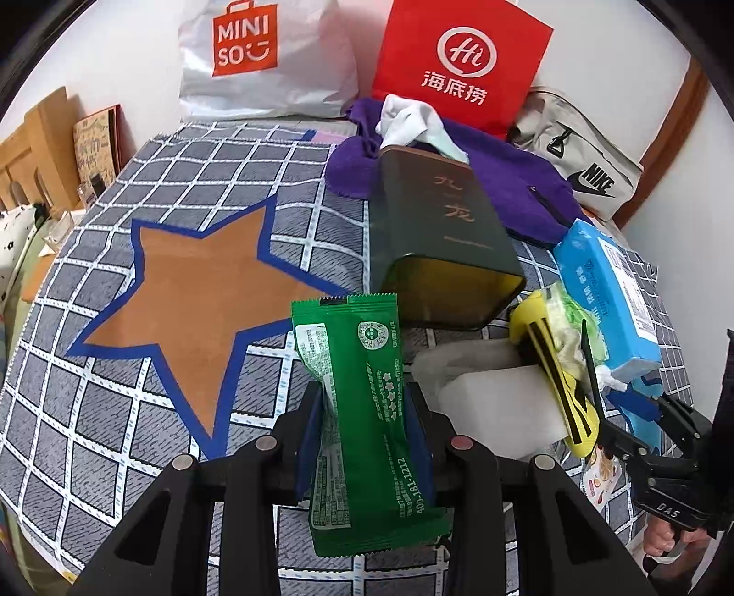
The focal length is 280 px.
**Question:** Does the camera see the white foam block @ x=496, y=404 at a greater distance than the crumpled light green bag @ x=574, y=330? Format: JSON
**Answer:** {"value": false}

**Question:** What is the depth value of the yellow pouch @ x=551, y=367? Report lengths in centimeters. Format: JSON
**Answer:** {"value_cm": 12.7}

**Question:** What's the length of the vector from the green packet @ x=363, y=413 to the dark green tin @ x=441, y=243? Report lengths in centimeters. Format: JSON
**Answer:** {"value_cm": 8.5}

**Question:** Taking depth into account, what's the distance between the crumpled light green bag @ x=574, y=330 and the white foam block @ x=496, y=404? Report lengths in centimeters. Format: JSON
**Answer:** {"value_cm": 9.7}

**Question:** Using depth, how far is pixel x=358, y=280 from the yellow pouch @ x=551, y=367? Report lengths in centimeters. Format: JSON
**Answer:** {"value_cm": 12.9}

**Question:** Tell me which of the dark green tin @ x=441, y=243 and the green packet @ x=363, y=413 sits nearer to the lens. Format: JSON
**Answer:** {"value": "green packet"}

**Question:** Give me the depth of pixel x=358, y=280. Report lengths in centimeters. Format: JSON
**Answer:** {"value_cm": 18.1}

